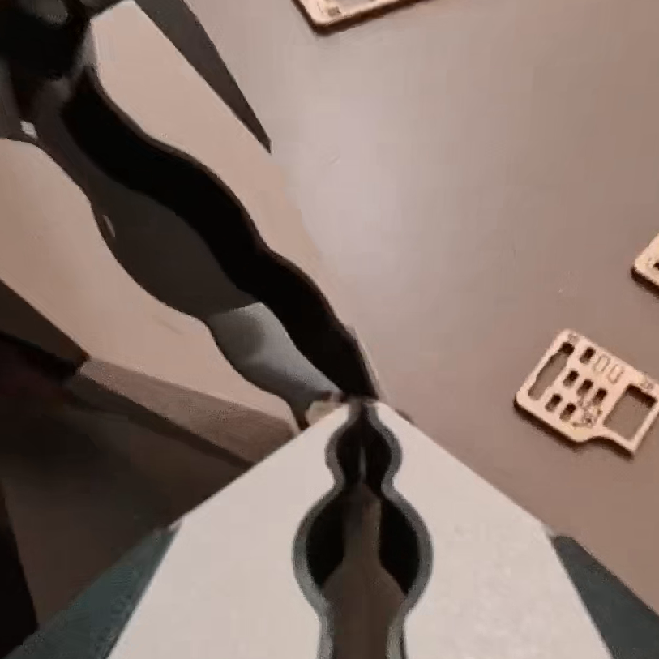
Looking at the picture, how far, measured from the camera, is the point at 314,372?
0.602 feet

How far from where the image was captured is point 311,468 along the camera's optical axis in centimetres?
10.6

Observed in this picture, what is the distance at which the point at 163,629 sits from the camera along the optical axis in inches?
2.92

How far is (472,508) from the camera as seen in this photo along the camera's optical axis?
0.311ft

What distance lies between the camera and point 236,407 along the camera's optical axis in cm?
13.7

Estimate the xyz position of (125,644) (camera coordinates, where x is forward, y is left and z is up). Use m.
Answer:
(0.072, 0.024, -0.037)

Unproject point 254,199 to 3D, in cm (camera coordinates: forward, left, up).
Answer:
(15.6, 1.6, 2.6)

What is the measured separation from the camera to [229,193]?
0.499ft

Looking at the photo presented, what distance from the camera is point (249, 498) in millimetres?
99

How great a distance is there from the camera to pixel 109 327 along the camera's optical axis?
0.126 meters

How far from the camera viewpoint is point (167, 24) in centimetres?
15.8
